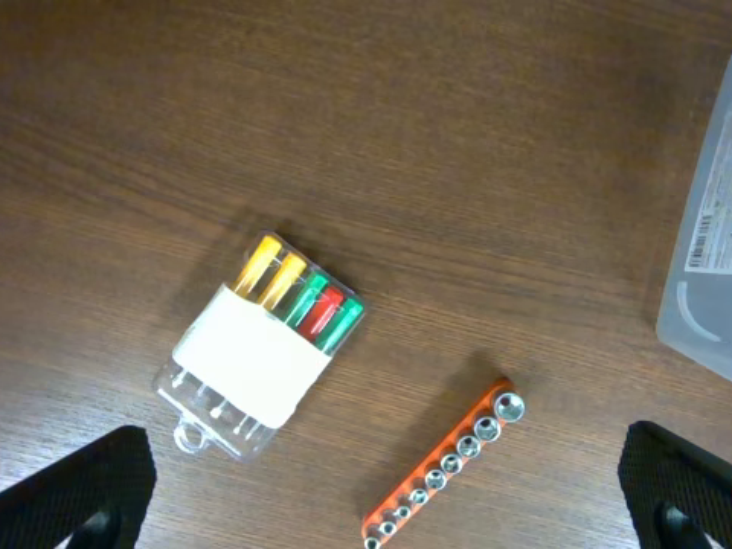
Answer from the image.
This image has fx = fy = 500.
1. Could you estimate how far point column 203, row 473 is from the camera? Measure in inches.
Estimated at 11.7 in.
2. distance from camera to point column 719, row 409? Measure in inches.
10.3 in, roughly.
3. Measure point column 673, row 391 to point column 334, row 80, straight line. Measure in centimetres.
Approximately 25.7 cm.
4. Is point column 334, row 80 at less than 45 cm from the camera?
Yep.
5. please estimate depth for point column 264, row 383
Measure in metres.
I'd say 0.262 m.
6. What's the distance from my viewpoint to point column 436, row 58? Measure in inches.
Close to 10.7 in.
